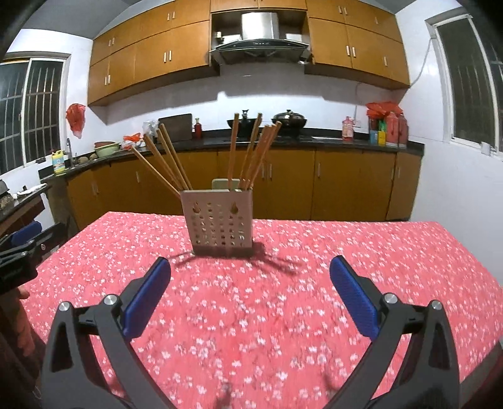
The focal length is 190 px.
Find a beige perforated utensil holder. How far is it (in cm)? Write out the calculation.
Position in the image: (219, 219)
Edges: (186, 223), (252, 223)
Size in pixels = 252 - 186 = 66 px
Physical size ≈ 12.7 cm
Depth = focal length × physical size / size in pixels = 190 × 12.7 / 66 = 36.6 cm
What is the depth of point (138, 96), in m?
1.758
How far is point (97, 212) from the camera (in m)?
1.348
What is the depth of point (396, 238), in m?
0.398
